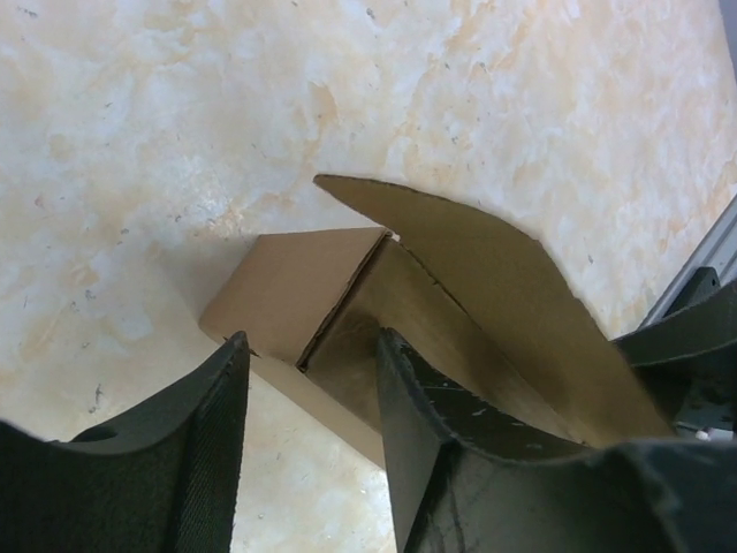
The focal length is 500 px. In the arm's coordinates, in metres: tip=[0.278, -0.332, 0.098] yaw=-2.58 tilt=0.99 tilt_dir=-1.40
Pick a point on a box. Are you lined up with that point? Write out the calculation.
Box: pixel (461, 282)
Spot straight below the gripper: (315, 341)
Gap right in the picture ~ 0.035 m
Gap up in the picture ~ 0.018 m
Picture right, in the arm's axes = (cos(yaw), sin(yaw)) = (cos(-2.58), sin(-2.58)) = (-0.846, -0.533)
Picture up, in the arm's axes = (-sin(yaw), cos(yaw)) = (0.533, -0.846)
Move = gap right * picture right + gap up * picture up = 0.035 * (-0.846, -0.533) + 0.018 * (0.533, -0.846) = (-0.020, -0.034) m
Goal = tip + move = (0.278, -0.332) + (-0.020, -0.034) = (0.258, -0.366) m
Distance to move = sqrt((-0.020)**2 + (-0.034)**2) = 0.039 m
Lined up (within 0.02 m)? 0.039 >= 0.02, so no
